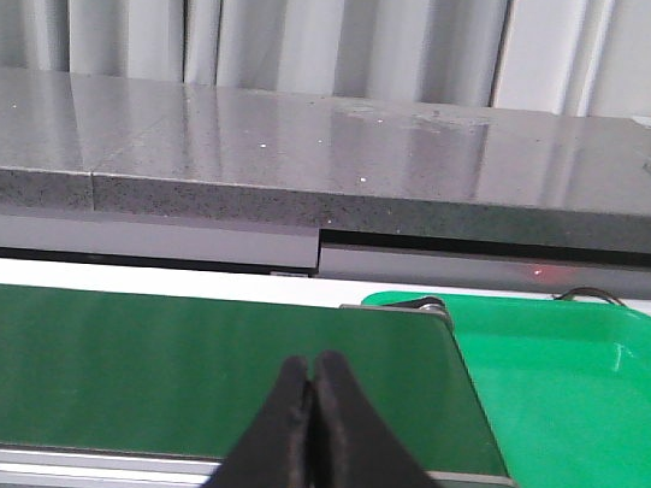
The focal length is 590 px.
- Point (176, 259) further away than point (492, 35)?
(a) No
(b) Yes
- a
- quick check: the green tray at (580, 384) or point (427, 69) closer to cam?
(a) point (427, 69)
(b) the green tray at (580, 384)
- b
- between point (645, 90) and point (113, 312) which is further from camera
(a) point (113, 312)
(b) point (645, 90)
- b
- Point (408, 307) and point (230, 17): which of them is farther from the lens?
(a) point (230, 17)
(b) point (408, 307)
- a
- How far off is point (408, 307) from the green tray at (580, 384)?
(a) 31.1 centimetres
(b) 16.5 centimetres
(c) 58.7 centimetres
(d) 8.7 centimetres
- b
